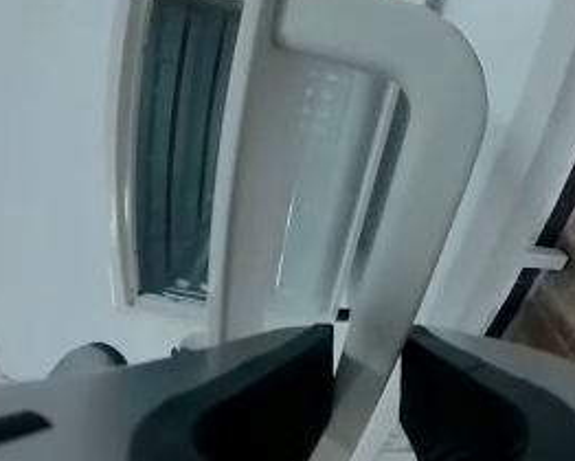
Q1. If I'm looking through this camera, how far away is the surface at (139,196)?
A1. 329 mm.

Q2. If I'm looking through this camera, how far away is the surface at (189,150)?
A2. 426 mm.

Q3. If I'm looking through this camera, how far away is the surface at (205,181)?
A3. 509 mm.

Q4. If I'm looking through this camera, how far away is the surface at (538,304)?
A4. 891 mm.

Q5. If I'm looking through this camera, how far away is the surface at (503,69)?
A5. 133 mm.

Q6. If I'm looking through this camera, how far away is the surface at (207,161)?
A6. 491 mm.

